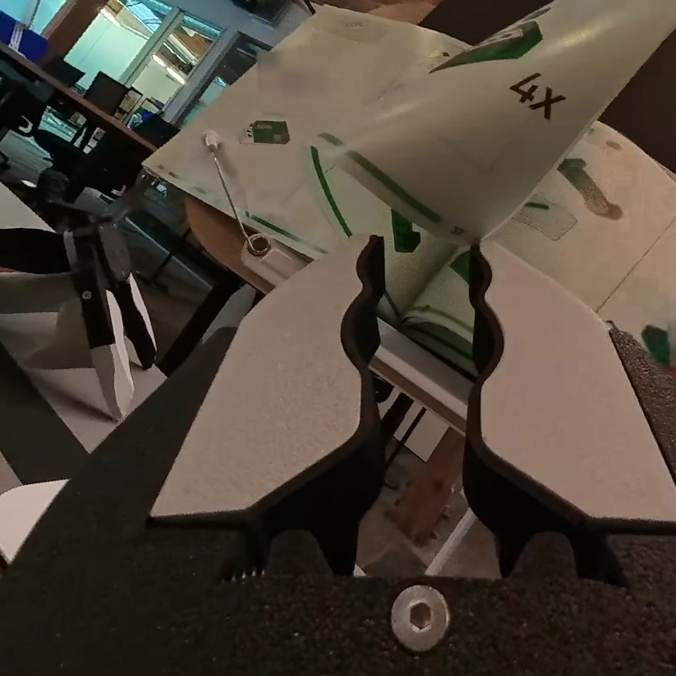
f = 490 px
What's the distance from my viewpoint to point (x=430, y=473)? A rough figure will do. Approximately 2.33 metres.
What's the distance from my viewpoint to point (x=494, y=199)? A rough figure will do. Approximately 0.12 metres.
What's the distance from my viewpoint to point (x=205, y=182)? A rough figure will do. Approximately 0.29 metres.
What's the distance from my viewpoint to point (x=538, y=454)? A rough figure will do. Approximately 0.07 metres.
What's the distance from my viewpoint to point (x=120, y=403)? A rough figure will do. Approximately 0.39 metres.
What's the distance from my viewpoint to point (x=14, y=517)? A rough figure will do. Approximately 0.27 metres.
